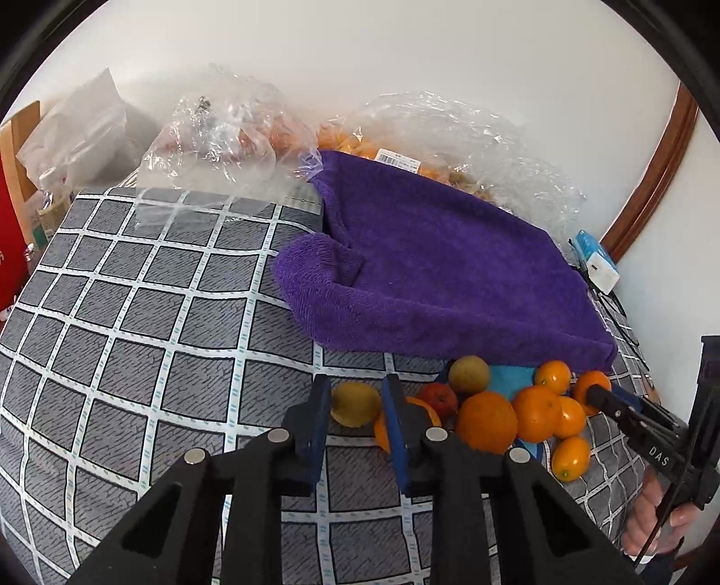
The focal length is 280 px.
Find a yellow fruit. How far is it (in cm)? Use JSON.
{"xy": [356, 403], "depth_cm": 12.7}
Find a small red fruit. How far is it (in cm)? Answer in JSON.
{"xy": [437, 398], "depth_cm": 13.8}
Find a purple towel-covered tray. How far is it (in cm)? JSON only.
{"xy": [446, 279], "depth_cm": 22.2}
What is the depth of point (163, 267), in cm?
15.3
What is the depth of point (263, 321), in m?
0.151
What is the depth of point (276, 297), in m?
0.163
